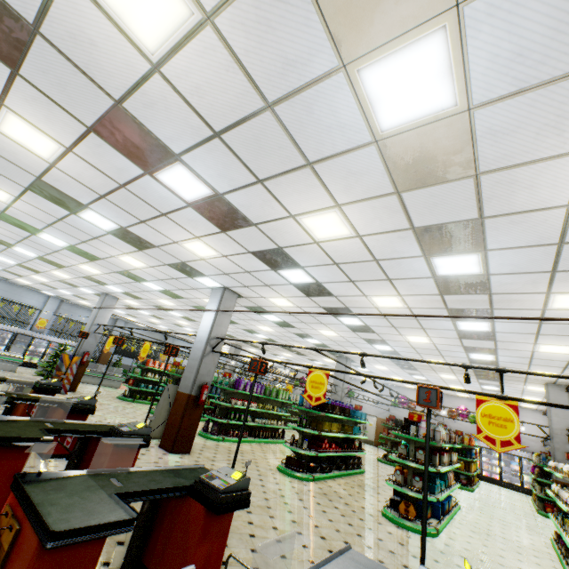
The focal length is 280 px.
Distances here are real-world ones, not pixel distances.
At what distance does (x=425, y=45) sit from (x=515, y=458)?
24287 millimetres

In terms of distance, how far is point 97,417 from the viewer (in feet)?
32.7

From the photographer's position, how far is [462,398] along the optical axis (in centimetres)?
2122

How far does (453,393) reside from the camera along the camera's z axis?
20.5 metres

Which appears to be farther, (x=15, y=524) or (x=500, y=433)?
(x=500, y=433)

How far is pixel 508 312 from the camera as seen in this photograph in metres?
6.47

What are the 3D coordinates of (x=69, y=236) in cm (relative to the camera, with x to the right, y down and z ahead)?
(-631, -142, 836)

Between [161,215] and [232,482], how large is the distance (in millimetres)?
5014

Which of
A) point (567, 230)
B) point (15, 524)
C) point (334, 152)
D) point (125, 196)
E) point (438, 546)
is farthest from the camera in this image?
point (438, 546)

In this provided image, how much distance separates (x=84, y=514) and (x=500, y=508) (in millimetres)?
15309

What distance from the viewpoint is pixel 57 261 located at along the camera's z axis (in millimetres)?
11453

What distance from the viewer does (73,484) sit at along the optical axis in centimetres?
267

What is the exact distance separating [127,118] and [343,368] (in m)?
15.8

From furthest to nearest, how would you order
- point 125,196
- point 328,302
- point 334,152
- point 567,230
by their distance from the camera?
point 328,302, point 125,196, point 567,230, point 334,152

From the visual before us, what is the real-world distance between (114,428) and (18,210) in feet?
21.8

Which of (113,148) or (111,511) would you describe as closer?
(111,511)

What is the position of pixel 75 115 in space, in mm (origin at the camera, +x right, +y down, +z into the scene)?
(-2869, -2321, 3898)

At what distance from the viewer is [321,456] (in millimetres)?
9586

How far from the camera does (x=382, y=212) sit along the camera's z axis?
170 inches

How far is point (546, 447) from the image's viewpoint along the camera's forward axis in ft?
58.4

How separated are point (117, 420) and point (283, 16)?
477 inches

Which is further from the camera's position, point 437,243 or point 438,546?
point 438,546

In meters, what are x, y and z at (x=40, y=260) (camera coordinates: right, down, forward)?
(-10.25, -0.99, 11.95)
